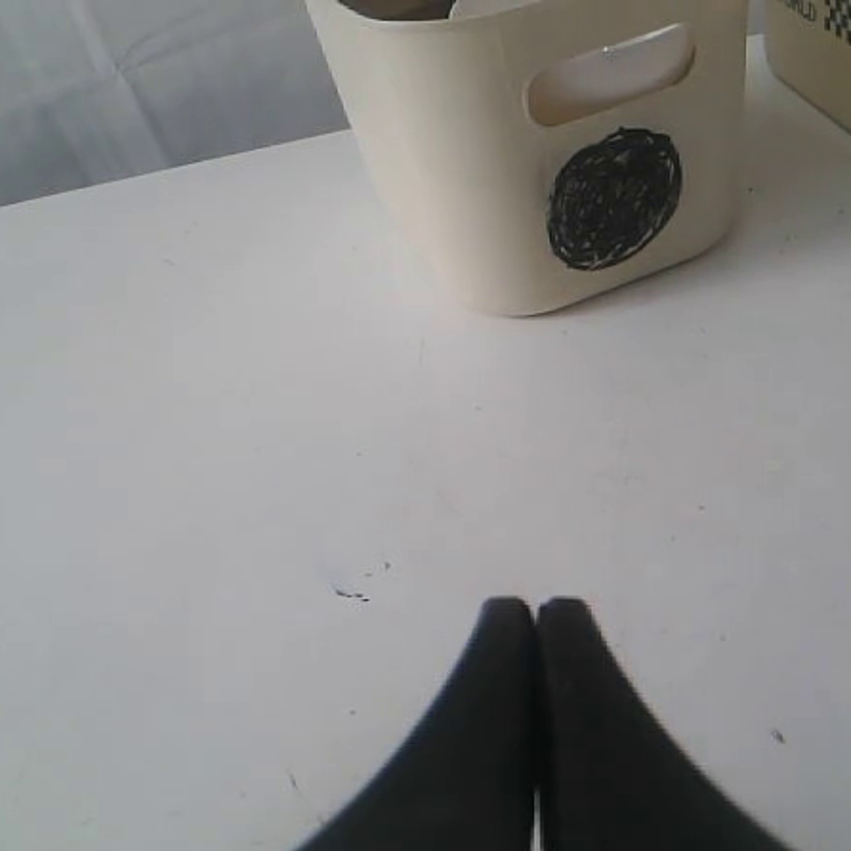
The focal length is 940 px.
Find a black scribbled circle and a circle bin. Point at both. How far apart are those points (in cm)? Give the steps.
Black scribbled circle: at (615, 195), depth ~ 43.0 cm
Circle bin: at (539, 199), depth ~ 41.7 cm
Difference in the image plane ~ 3.6 cm
Depth difference = 43.0 - 41.7 = 1.3 cm
Distance = sqrt(difference in the image plane**2 + depth difference**2) = sqrt(3.6**2 + 1.3**2) = 3.8 cm
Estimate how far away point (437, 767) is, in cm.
7.9
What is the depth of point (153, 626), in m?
0.348
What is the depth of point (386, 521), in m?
0.371
